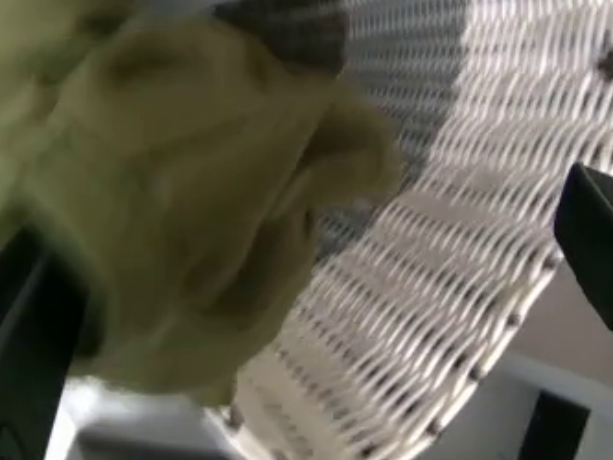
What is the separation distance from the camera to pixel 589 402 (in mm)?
811

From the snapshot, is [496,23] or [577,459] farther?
[577,459]

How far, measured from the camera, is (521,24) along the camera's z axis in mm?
357

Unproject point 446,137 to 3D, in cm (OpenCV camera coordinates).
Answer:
(9.4, -6.3, 40.1)

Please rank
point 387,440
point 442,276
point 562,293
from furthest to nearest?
point 562,293 > point 442,276 > point 387,440

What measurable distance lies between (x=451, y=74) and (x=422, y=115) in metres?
0.036

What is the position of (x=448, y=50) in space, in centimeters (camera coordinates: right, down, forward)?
(9.9, -12.6, 41.3)

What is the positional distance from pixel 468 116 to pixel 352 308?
14.7cm

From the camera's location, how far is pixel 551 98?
1.106 ft

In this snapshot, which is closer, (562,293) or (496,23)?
(496,23)

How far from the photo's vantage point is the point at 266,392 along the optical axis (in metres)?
0.317

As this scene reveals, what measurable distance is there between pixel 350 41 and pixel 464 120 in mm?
161

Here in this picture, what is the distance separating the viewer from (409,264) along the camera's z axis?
1.190 ft

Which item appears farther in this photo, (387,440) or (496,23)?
(496,23)

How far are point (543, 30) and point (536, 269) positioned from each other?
14.5 centimetres

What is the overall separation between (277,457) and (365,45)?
345 millimetres

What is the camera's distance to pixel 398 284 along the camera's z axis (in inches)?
14.08

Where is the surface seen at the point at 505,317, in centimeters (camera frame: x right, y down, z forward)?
(9.6, 4.2, 29.2)

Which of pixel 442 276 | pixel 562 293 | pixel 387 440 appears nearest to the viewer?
pixel 387 440

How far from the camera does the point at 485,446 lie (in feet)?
3.320

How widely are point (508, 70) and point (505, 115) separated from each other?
0.028m

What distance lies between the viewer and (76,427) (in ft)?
2.186

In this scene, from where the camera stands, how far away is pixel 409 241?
375 millimetres
